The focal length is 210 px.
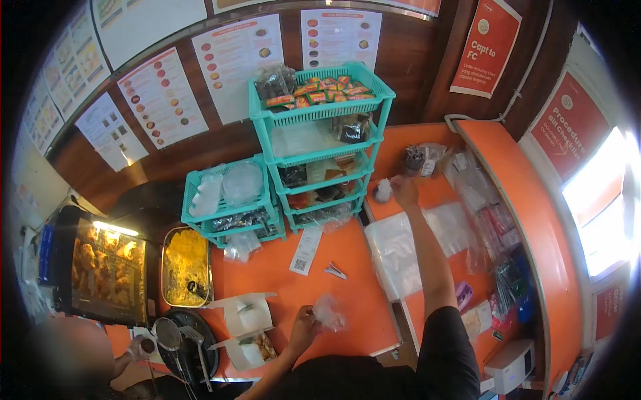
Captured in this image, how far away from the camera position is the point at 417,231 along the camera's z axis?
0.507 m

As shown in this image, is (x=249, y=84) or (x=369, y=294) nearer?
(x=249, y=84)

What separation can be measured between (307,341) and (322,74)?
722 millimetres

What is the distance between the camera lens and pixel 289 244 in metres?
0.851

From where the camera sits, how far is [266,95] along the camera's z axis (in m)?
0.424

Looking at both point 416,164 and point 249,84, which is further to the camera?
point 416,164

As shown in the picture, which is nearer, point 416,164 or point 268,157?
point 268,157

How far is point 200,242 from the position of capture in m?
0.793

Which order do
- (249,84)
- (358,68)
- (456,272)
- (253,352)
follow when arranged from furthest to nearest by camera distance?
(456,272)
(253,352)
(358,68)
(249,84)

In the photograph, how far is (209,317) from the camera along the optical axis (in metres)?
0.641

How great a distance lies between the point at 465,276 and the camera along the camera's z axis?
65.9 cm

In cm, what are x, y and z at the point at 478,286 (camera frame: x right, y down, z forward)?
(65.4, 33.8, 63.7)

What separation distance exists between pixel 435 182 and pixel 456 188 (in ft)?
0.384

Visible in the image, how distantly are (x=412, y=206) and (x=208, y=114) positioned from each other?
65.1cm

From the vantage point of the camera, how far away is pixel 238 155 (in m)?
0.651

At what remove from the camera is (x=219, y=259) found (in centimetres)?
78.4

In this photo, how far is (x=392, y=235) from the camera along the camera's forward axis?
2.499 ft

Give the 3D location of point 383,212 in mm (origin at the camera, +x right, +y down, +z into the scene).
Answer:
(239, 21, 813)

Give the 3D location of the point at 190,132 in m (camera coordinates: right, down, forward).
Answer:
(-0.414, -0.232, 0.507)

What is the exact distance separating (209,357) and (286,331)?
349mm

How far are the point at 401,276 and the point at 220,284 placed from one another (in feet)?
2.406

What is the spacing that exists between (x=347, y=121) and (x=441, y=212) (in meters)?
0.563

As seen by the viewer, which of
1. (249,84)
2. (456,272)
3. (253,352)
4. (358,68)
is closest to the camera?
(249,84)
